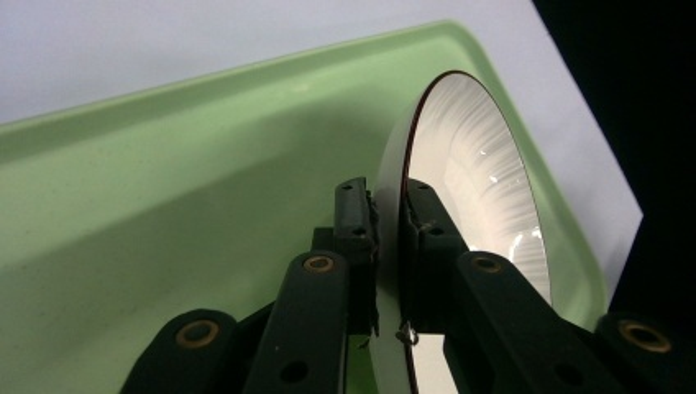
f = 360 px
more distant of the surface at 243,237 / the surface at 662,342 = the surface at 243,237
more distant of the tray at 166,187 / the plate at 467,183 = the plate
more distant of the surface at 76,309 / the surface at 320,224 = the surface at 320,224
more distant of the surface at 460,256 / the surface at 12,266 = the surface at 12,266
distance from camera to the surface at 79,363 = 110 mm
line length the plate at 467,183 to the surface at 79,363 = 189 mm
